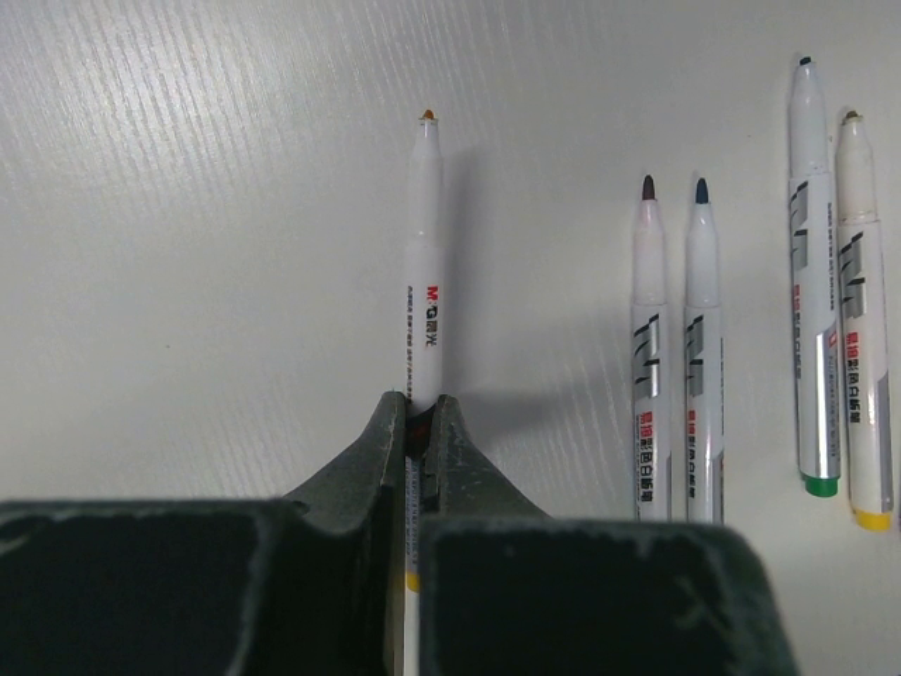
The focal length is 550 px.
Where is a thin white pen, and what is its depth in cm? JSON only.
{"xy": [701, 247], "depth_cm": 15.7}
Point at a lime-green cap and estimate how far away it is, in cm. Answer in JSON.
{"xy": [818, 486], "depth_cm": 17.2}
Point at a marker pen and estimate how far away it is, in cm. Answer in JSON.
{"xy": [649, 261], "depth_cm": 15.7}
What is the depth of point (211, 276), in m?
0.154
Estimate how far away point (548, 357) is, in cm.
16.4
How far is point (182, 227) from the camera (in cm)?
15.1
